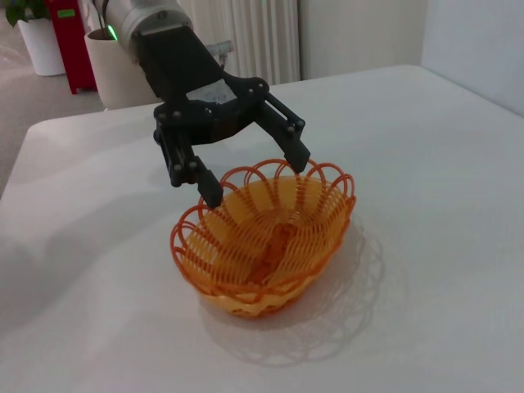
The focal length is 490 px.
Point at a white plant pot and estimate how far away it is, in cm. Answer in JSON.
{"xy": [37, 42], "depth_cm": 253.9}
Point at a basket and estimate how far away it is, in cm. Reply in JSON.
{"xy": [270, 246], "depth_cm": 39.2}
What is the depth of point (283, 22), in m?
1.622
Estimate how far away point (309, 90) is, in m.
0.733
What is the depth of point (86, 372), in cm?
31.0
